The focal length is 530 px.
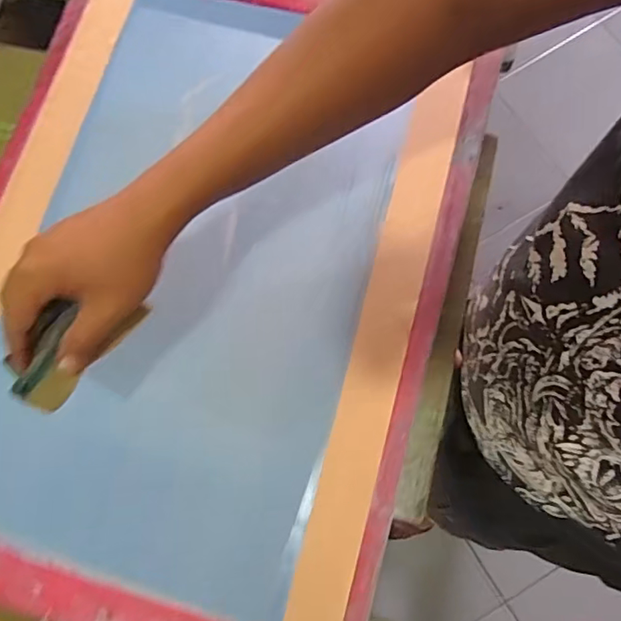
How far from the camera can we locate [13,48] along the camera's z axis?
0.628 metres

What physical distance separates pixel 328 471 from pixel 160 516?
148 mm

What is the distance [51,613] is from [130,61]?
0.532 meters

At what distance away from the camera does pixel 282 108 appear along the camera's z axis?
1.110ft

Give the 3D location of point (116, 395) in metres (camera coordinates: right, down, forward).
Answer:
(-0.167, 0.076, 0.468)

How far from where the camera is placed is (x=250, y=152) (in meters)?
0.349

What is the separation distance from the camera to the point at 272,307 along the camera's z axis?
502 mm

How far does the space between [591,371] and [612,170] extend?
0.413 feet

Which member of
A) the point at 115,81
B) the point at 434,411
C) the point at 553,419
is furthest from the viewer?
the point at 115,81

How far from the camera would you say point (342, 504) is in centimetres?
45.1

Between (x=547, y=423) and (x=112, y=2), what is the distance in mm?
625

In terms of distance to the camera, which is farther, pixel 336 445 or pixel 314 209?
pixel 314 209

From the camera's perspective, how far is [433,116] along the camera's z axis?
52.8 centimetres

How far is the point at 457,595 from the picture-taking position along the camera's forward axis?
1.249m

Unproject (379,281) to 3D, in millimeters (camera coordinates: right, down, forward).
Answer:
(67, -26, 494)

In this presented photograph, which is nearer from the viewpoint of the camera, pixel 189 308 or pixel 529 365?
pixel 529 365

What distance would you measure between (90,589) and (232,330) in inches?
9.91

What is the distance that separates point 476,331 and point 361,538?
0.200 meters

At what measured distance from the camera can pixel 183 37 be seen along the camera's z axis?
585 millimetres

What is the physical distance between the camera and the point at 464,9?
0.315 meters

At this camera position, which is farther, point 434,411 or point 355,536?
point 434,411

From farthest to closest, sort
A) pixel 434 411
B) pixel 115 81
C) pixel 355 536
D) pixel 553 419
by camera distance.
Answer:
pixel 115 81, pixel 434 411, pixel 355 536, pixel 553 419

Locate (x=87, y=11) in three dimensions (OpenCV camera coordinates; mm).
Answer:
(-241, -326, 607)
